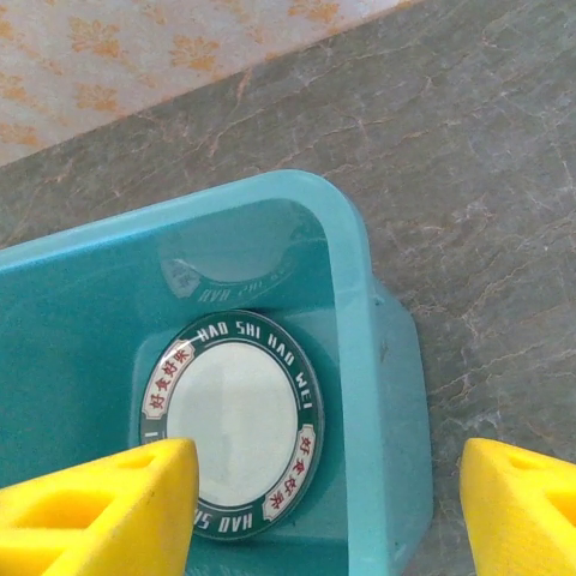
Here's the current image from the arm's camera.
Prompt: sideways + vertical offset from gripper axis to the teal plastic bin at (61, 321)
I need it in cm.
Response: left by 21.9, down by 12.1

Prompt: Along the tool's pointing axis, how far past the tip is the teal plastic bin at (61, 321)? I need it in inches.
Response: 10.2

